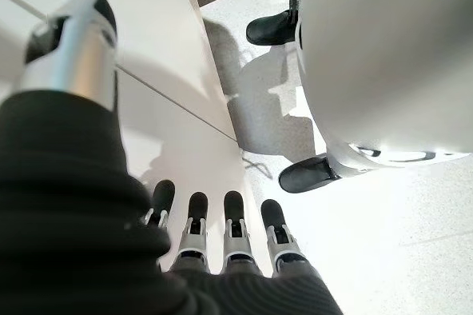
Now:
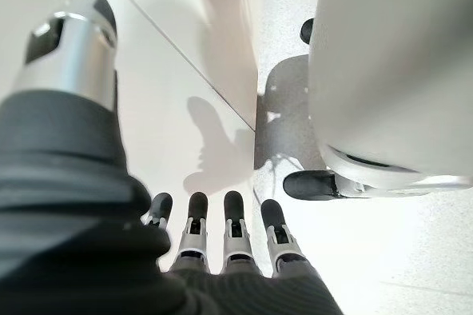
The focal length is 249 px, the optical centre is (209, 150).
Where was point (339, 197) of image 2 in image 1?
[336, 179]
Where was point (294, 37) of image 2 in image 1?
[242, 41]
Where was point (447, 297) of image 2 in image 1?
[465, 237]
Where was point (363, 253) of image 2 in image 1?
[378, 223]
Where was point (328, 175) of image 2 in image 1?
[320, 160]
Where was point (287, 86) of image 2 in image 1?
[251, 88]
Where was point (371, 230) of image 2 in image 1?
[376, 199]
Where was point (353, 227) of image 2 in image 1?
[359, 201]
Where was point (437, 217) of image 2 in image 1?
[428, 166]
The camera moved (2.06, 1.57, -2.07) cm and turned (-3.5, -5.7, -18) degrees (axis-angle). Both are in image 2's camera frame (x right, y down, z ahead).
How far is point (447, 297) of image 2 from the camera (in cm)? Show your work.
Match in image 1: (465, 237)
Lens distortion: too large to triangulate
Depth by eye ~ 47.4 cm
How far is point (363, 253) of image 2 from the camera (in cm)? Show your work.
Match in image 1: (378, 223)
Lens distortion: too large to triangulate
Depth by eye ~ 51.0 cm
